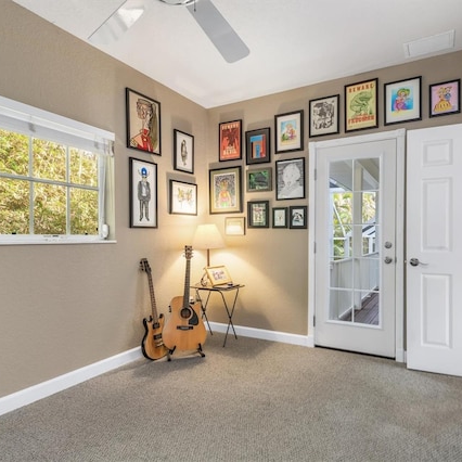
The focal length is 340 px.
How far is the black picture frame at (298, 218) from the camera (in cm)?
343.6
